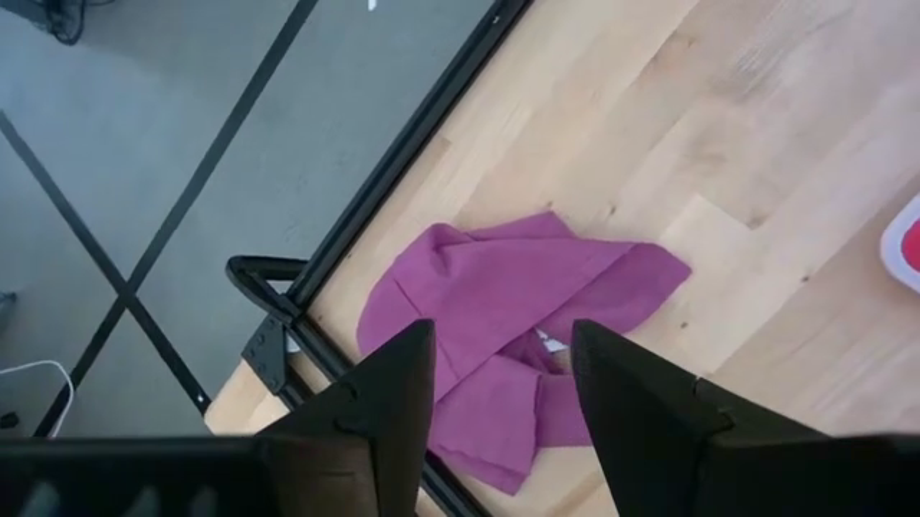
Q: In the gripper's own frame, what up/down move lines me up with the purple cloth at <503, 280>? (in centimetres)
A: Down 8.2 centimetres.
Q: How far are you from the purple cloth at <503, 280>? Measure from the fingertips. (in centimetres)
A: 25.8 centimetres.
